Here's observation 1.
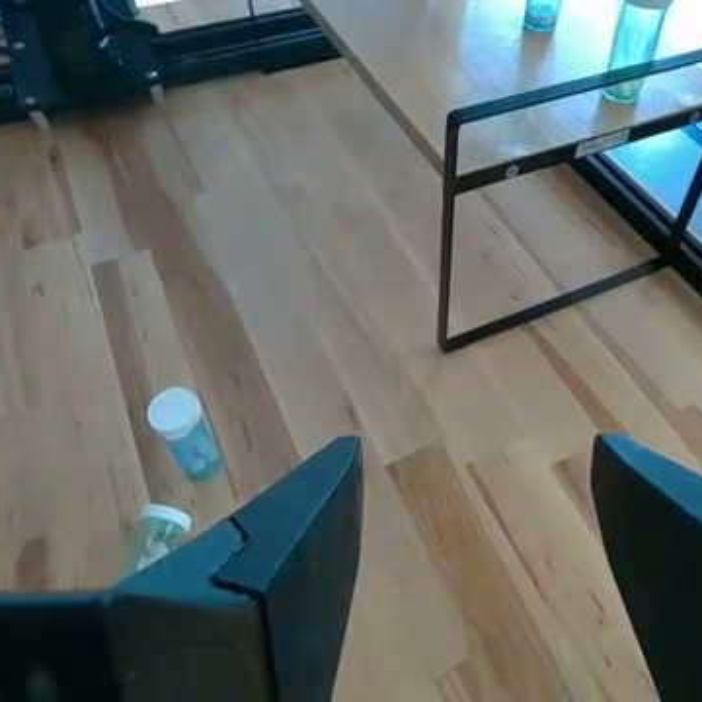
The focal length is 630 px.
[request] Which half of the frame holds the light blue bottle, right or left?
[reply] left
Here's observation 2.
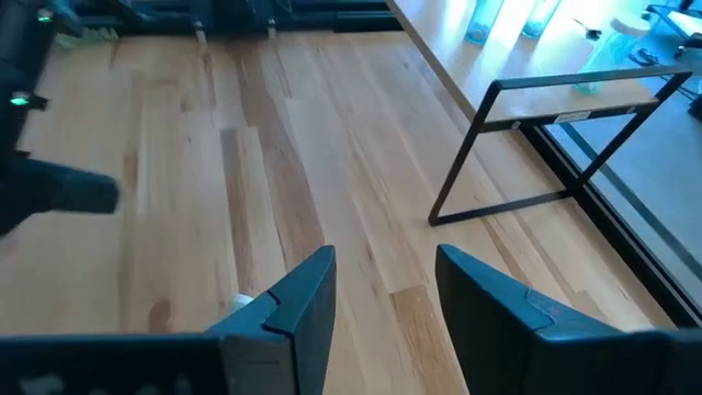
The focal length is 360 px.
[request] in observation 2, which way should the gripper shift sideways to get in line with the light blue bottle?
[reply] right
